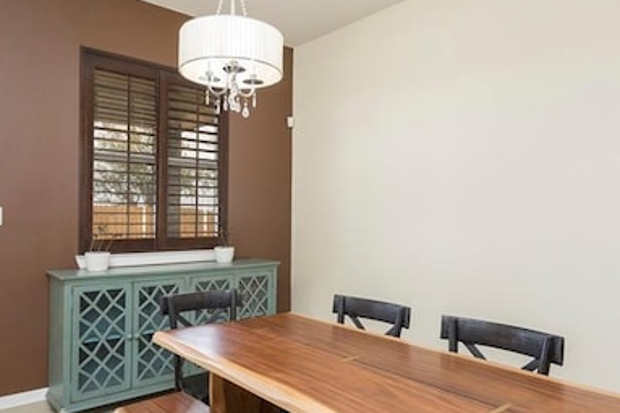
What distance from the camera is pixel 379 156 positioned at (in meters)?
3.71

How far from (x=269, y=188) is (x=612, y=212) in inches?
111

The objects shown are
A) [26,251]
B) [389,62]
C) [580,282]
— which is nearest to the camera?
[580,282]

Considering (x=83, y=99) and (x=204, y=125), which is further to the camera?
(x=204, y=125)

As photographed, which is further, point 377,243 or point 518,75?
point 377,243

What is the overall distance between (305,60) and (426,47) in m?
1.45

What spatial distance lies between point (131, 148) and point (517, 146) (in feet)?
9.04

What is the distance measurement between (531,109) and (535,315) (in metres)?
1.25

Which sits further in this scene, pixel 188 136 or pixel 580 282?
pixel 188 136

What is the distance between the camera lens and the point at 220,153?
4.11 meters

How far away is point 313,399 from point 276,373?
0.25m

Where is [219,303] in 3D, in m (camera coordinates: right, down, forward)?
(-0.53, 0.56, 2.61)

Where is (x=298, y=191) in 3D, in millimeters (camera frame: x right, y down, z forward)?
(-118, -140, 4537)

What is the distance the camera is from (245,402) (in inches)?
87.0

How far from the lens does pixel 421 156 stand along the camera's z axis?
3.40m

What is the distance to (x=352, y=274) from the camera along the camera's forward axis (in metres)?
3.92

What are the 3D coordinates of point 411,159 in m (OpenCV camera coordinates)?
(0.77, -0.35, 3.47)

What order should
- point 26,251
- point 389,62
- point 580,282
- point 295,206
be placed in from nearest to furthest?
point 580,282 < point 26,251 < point 389,62 < point 295,206

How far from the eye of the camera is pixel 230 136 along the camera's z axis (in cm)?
415

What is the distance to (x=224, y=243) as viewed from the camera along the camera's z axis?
13.4 ft

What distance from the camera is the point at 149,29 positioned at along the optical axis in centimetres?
363

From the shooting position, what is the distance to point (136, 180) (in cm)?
355

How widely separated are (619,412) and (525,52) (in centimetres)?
221
